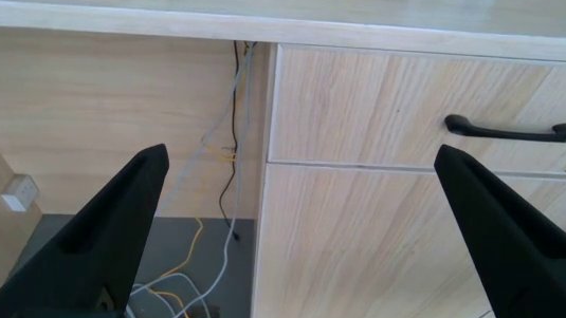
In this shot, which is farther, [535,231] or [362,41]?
[362,41]

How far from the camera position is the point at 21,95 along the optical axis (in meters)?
0.88

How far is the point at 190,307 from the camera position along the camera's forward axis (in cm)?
104.1

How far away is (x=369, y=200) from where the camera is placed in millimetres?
392

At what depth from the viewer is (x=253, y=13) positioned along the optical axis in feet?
0.83

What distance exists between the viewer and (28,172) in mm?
1072

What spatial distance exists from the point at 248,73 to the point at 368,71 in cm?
59.9

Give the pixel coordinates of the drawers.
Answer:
[417,89]

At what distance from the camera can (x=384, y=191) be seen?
0.38m

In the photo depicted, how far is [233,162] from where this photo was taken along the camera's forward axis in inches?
41.28

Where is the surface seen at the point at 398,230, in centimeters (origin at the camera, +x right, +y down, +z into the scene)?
(14.6, 9.1, 43.8)

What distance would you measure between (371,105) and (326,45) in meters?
0.07

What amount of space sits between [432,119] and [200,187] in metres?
0.92

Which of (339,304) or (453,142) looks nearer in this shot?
(453,142)

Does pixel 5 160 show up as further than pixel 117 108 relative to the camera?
Yes

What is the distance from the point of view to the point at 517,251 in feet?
0.28

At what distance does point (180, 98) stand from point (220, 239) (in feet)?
1.72

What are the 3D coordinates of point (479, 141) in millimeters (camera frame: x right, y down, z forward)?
(184, -16, 328)
